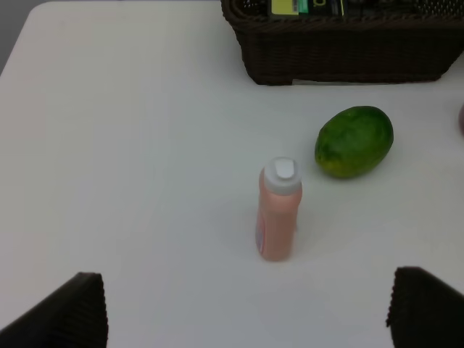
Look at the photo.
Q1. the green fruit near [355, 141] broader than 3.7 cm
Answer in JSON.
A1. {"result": true}

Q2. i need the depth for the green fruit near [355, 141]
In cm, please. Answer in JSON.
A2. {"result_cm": 41}

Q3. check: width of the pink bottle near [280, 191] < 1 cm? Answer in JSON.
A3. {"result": false}

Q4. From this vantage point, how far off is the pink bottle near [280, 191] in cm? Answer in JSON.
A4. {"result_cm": 32}

